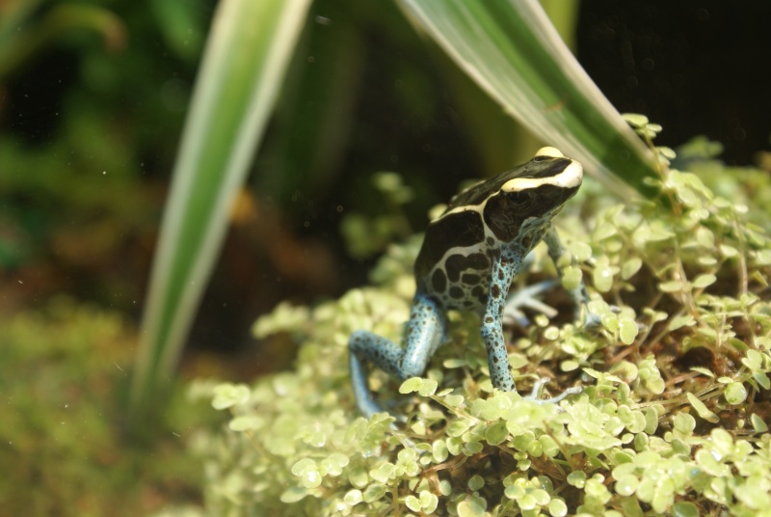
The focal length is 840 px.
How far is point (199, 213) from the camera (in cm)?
13.0
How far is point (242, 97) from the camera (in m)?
0.129
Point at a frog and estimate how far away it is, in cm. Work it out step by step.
Pixel: (475, 272)
Edges: (363, 415), (564, 156)
Span in the image = √((564 − 363)² + (415 − 156)²) = 328 px
True span ≈ 4.7 cm
Depth = focal length × true span / span in the image = 840 × 4.7 / 328 = 12.0 cm
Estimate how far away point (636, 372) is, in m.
0.111
